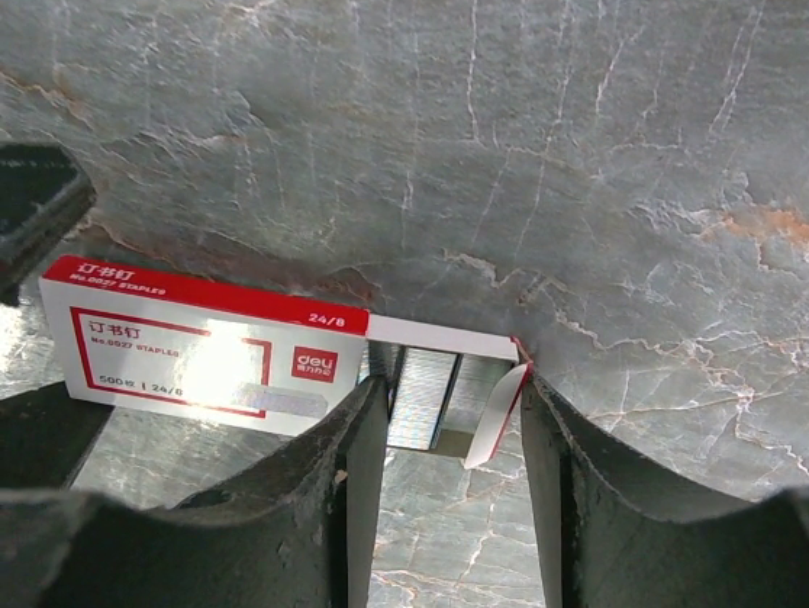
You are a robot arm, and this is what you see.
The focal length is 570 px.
tool tip to the slid-open box @ (150,340), distance please
(in mm) No need to be exact. Tell me briefly. The slid-open box @ (150,340) is located 73 mm from the end effector's fingertips.
